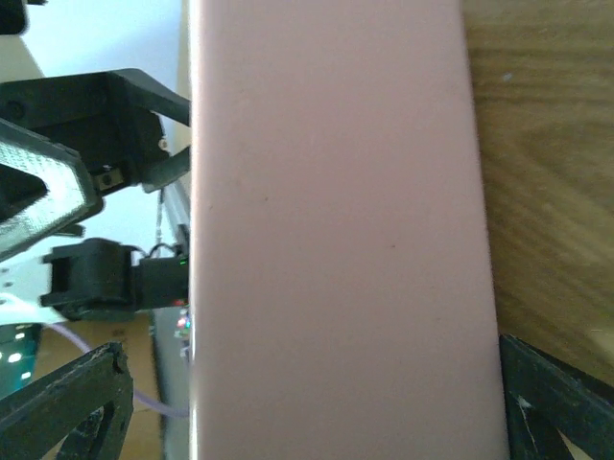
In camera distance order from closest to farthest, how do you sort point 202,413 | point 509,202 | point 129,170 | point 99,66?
point 202,413 < point 509,202 < point 129,170 < point 99,66

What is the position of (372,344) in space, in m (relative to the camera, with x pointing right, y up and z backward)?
(0.014, -0.025, -0.084)

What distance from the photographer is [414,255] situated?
88mm

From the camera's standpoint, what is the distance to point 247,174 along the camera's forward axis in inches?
3.35

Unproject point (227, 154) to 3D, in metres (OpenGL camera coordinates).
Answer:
(-0.018, 0.017, -0.085)

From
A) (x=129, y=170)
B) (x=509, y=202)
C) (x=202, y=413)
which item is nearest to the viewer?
(x=202, y=413)

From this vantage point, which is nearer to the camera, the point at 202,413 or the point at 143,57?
the point at 202,413

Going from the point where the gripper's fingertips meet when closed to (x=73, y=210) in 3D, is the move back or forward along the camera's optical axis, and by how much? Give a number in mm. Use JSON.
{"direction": "forward", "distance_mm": 24}

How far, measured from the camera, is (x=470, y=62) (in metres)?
0.12

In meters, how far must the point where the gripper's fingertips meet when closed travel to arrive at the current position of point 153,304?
0.39

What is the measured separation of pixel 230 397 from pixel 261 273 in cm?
2.6

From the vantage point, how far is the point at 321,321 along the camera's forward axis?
3.25 inches

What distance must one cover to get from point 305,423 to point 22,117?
17.8 cm

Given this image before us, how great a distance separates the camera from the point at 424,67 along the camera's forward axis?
96 mm

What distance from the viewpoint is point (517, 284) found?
10.9cm

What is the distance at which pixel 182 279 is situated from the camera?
447mm

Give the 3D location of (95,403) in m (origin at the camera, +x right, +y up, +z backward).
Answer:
(-0.047, -0.038, -0.081)

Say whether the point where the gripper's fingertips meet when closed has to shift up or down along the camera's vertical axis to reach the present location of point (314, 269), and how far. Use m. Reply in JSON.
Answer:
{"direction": "up", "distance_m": 0.024}

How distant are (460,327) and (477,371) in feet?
0.04

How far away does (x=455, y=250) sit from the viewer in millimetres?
90

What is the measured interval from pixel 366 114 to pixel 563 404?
0.07 metres

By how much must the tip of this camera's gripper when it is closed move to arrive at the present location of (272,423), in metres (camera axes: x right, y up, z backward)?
(-0.008, -0.007, 0.018)

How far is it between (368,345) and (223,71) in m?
0.07

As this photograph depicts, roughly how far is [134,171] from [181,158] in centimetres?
4.1

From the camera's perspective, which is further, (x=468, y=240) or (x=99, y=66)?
(x=99, y=66)

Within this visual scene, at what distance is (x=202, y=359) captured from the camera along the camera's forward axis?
7.8cm

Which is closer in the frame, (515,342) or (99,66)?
(515,342)
